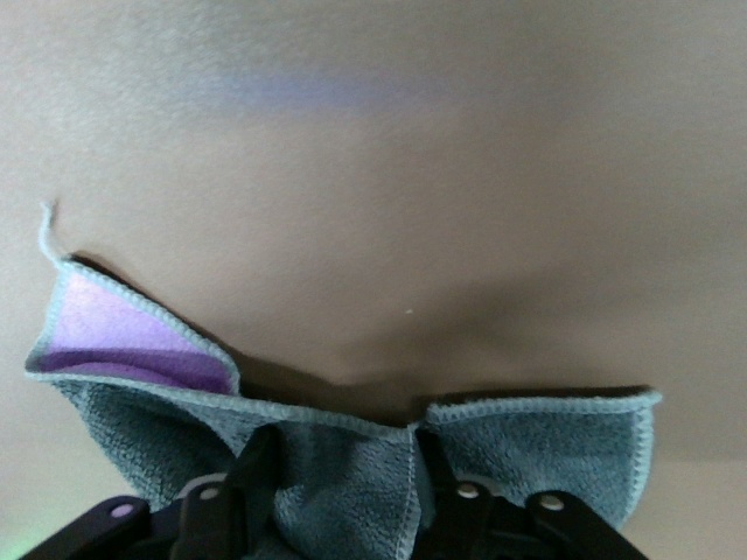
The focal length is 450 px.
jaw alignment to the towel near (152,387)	Left 66 millimetres, up 25 millimetres
